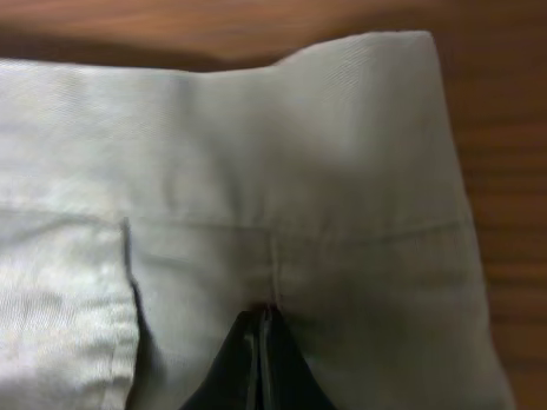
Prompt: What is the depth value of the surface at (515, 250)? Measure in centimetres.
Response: Around 8.7 centimetres.

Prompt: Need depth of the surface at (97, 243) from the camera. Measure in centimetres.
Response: Around 10.6 centimetres.

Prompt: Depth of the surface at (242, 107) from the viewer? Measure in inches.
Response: Around 3.8 inches.

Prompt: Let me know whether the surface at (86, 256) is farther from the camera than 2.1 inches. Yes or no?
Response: Yes.

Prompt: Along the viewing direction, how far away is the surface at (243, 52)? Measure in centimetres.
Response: Around 9.7 centimetres.

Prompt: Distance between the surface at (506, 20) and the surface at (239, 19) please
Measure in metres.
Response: Around 0.062 metres.

